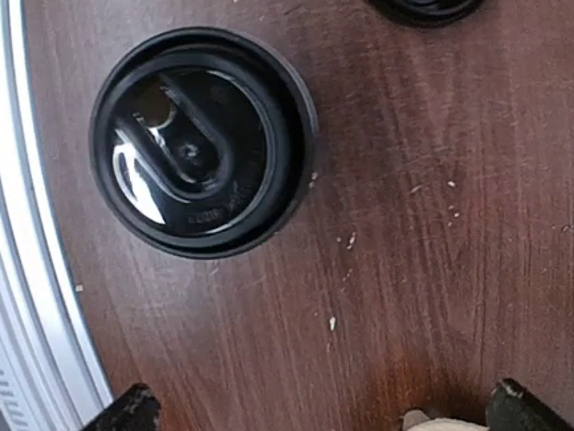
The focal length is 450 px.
> Give the depth of the spot at 366,153 relative to the camera. In cm, please. Return JSON.
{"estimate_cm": 27.8}
> Compute the depth of the spot at 72,273 in camera coordinates. In cm, please. Return JSON.
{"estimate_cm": 30.3}
> Give me the depth of the spot at 47,133. In cm, please. Return JSON.
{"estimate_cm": 27.9}
> What depth does the camera see the spot at 345,336 at? In cm, please. Return JSON.
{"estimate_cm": 30.9}
> The spot at 47,133 from the spot at 190,415, distance? In cm, please. Return JSON.
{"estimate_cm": 23.6}
> Which of these two is further from the camera: the spot at 143,110, the spot at 190,415? Return JSON.
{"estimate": "spot at 190,415"}
> What's the depth to the spot at 13,56? In cm, please. Return JSON.
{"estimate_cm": 26.5}
> Between the spot at 13,56 and the spot at 345,336, what's the distance? In cm, please. Return JSON.
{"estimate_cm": 30.8}
